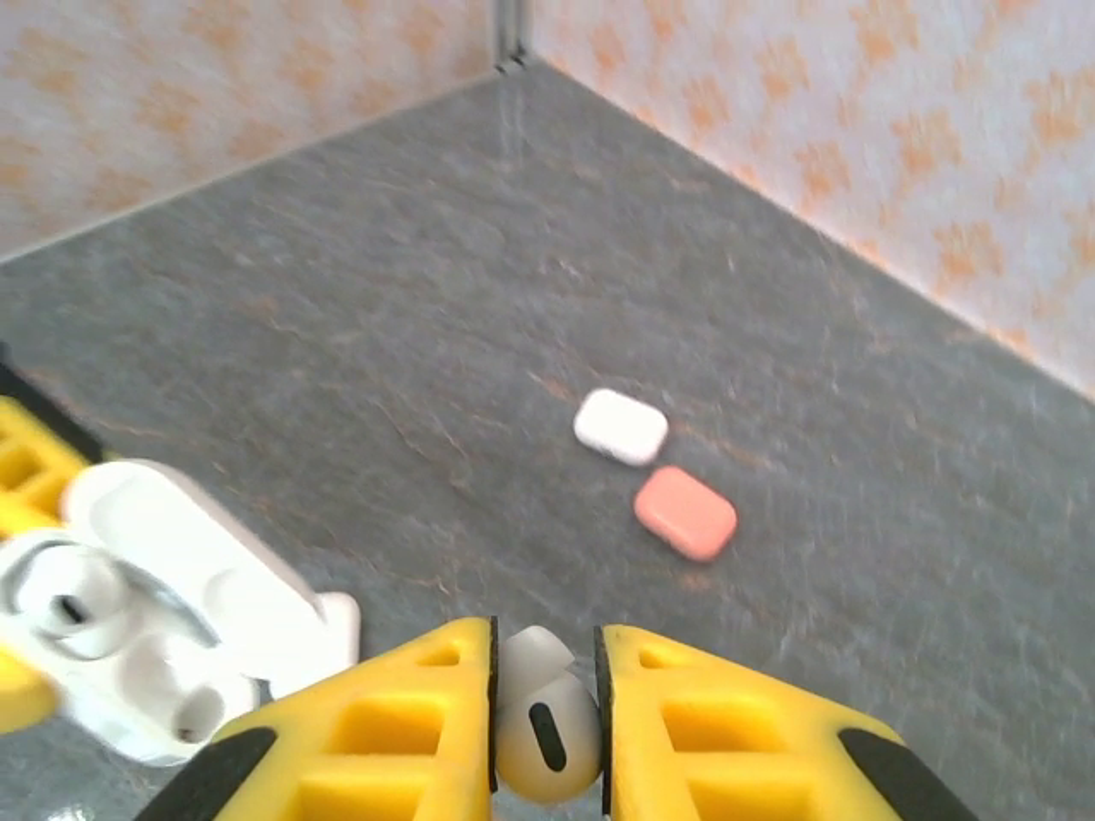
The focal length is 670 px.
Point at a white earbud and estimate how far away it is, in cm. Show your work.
Pixel: (71, 594)
Edge pixels: (26, 563), (128, 629)
Span in pixels = sqrt((128 - 26)^2 + (629 - 563)^2) = 121 px
Actual span ≈ 2.2 cm
Distance from the camera = focal length * actual span / span in pixels = 670 * 2.2 / 121 = 12.2 cm
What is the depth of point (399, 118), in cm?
69.0
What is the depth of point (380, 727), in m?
0.071
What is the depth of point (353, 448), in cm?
44.6
